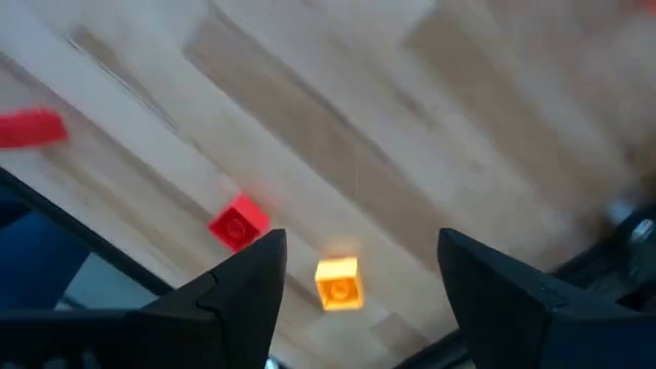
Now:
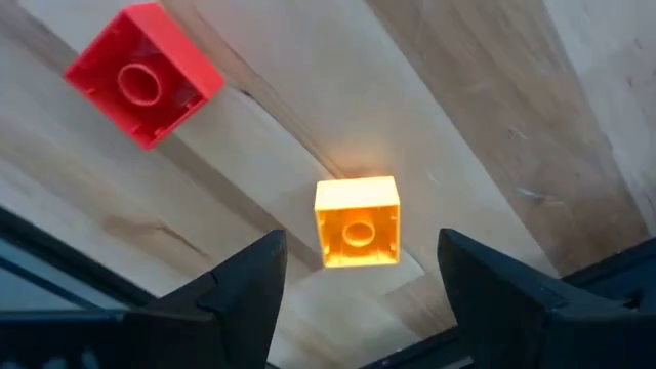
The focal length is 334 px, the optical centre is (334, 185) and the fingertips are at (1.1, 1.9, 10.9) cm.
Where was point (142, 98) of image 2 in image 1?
[236, 235]
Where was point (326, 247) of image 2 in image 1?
[323, 298]
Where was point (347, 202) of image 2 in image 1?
[333, 273]
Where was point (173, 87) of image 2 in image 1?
[248, 228]
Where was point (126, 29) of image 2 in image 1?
[231, 211]
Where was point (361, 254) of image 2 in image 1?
[343, 302]
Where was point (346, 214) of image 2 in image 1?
[332, 281]
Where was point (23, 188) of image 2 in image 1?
[175, 272]
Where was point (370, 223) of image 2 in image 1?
[344, 286]
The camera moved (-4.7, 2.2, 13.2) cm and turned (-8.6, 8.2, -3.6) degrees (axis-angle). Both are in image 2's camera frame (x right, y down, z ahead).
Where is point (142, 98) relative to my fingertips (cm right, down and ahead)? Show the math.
In image 1: (236, 235)
Lens distortion: small
Without the rotation = (236, 235) rotated by (8.6, -8.2, 3.6) degrees = (181, 178)
Shift in y = 178 - 98 = 80 px
Pixels from centre = 178 - 185 = -7 px
Depth = (focal length × move down - pixels from centre × move ahead) / shift = (334 × 2.2 - (-7) × 13.2) / 80 = (734.8 - (-92.4)) / 80 = 827.2 / 80 = 10.3 cm
Right of the camera = (x - centre x) × depth / focal length = (142 - 334) × 10.3 / 334 = -5.9 cm
Down from the camera = (y - centre y) × depth / focal length = (98 - 185) × 10.3 / 334 = -2.7 cm
Offset = (right, down, depth) - fingertips = (-5.9, -2.7, 10.3) - (1.1, 1.9, 10.9) = (-7.0, -4.6, -0.6) cm
Would closing now pinch that exact spot? no
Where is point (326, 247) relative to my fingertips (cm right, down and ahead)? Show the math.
In image 1: (323, 298)
Lens distortion: small
Without the rotation = (323, 298) rotated by (8.6, -8.2, 3.6) degrees = (270, 243)
Shift in x = 270 - 326 = -56 px
Pixels from centre = 270 - 334 = -64 px
Depth = (focal length × move right - pixels from centre × move ahead) / shift = (334 × (-4.7) - (-64) × 13.2) / (-56) = (-1569.8 - (-844.8)) / (-56) = -725 / (-56) = 12.9 cm
Right of the camera = (x - centre x) × depth / focal length = (326 - 334) × 12.9 / 334 = -0.3 cm
Down from the camera = (y - centre y) × depth / focal length = (247 - 185) × 12.9 / 334 = 2.4 cm
Offset = (right, down, depth) - fingertips = (-0.3, 2.4, 12.9) - (1.1, 1.9, 10.9) = (-1.4, 0.5, 2.0) cm
Would closing now pinch that exact spot? no
